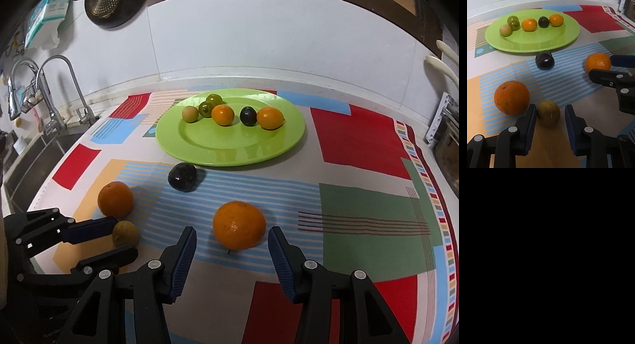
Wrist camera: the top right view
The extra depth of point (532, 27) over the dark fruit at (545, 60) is 6.8 cm.
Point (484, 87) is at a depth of 15.7 cm.
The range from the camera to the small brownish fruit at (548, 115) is 11.6 cm.
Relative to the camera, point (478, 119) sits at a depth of 12.7 cm.
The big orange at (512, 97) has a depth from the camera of 11.4 cm.
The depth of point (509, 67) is 18.3 cm.
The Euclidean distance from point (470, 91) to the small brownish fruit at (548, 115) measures 12.8 cm.
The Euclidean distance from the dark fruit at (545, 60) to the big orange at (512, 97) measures 7.7 cm.
